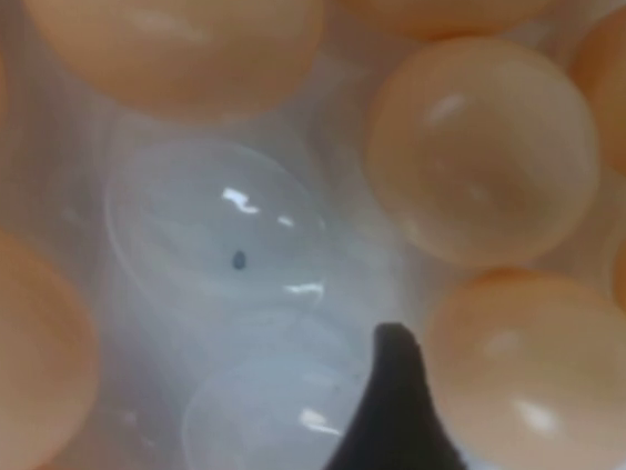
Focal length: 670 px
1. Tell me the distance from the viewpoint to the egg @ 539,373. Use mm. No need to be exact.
129 millimeters
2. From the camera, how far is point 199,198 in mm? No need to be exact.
150 millimeters
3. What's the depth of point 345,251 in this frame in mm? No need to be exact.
159 millimeters
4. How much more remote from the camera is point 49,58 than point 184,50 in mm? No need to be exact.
36 millimeters
